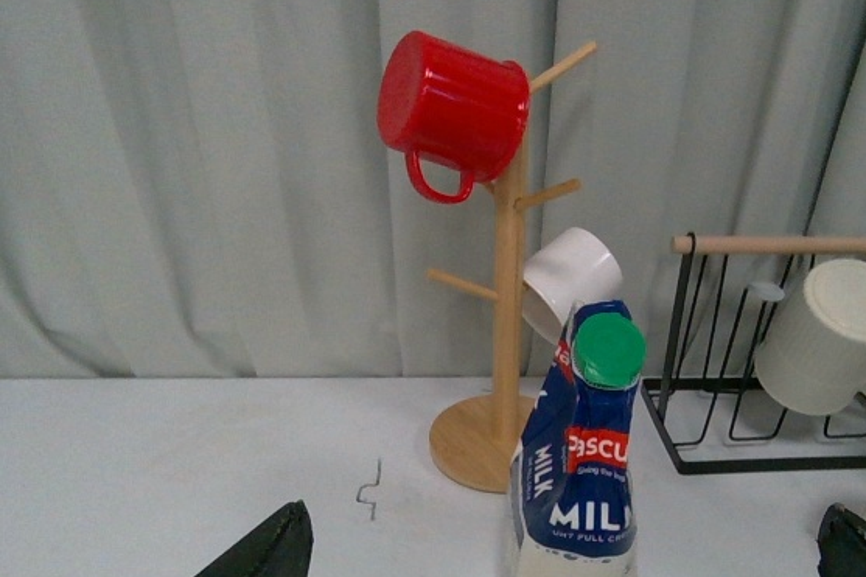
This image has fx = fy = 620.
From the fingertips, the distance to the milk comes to 6.8 inches.
